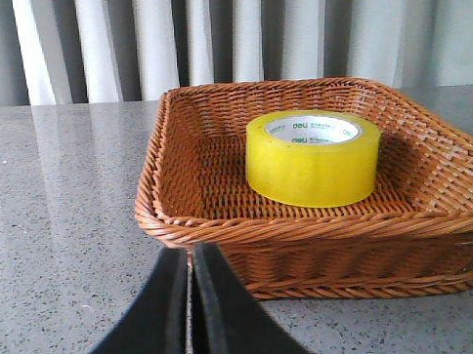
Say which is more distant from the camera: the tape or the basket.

tape

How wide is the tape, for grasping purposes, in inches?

4.3

